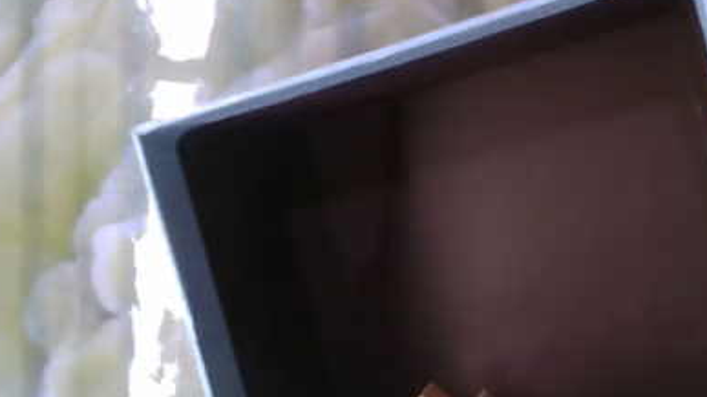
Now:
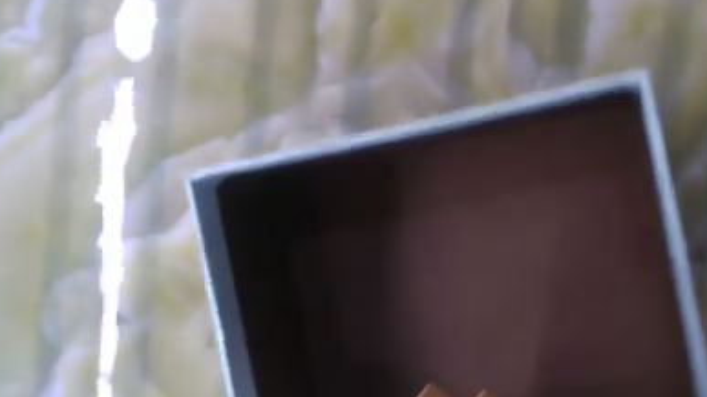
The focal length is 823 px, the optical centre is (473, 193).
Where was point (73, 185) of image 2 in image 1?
[45, 169]
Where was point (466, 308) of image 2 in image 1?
[498, 278]
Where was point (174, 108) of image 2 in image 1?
[147, 72]
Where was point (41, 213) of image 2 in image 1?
[13, 203]
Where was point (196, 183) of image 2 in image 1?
[146, 140]
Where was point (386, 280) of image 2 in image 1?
[401, 252]
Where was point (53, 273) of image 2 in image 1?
[32, 270]
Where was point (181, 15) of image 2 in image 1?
out of view
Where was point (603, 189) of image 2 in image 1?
[653, 122]
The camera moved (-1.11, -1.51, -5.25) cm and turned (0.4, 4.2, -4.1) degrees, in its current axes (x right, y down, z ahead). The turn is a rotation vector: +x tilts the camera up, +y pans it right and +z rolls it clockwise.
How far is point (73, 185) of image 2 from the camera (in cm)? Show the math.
In image 1: (45, 169)
Lens distortion: small
Without the rotation = (45, 169) rotated by (-0.4, -4.2, 4.1) degrees = (-32, 140)
Parallax in x = -32 − 73 = -105 px
Pixels from centre = -32 − 473 = -505 px
Depth = (focal length × move right − pixels from centre × move ahead) / parallax = (823 × (-1.11) − (-505) × (-5.25)) / (-105) = (-913.53 − 2651.25) / (-105) = -3564.78 / (-105) = 34.0 cm
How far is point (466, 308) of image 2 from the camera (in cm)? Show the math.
In image 1: (498, 278)
Lens distortion: small
Without the rotation = (498, 278) rotated by (-0.4, -4.2, 4.1) degrees = (431, 283)
Parallax in x = 431 − 466 = -35 px
Pixels from centre = 431 − 473 = -42 px
Depth = (focal length × move right − pixels from centre × move ahead) / parallax = (823 × (-1.11) − (-42) × (-5.25)) / (-35) = (-913.53 − 220.5) / (-35) = -1134.03 / (-35) = 32.4 cm
